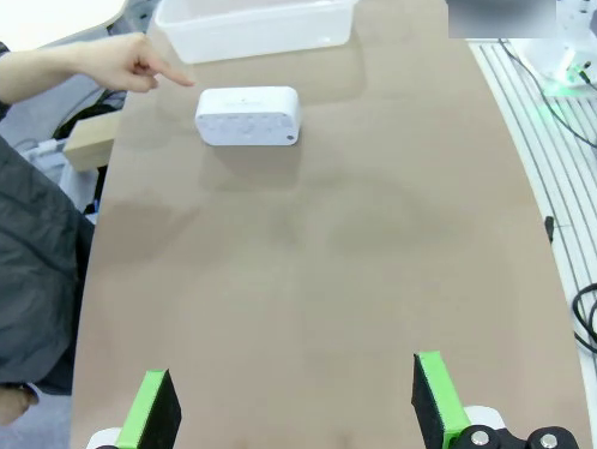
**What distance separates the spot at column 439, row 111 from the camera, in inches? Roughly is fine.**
24 inches.

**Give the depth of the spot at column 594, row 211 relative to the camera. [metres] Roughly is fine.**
0.65 metres.

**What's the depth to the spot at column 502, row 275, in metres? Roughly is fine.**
0.47 metres.

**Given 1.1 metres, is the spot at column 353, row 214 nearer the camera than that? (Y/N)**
Y.

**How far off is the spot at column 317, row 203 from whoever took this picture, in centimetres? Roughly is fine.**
55 centimetres.

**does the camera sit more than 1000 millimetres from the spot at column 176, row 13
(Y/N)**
N.

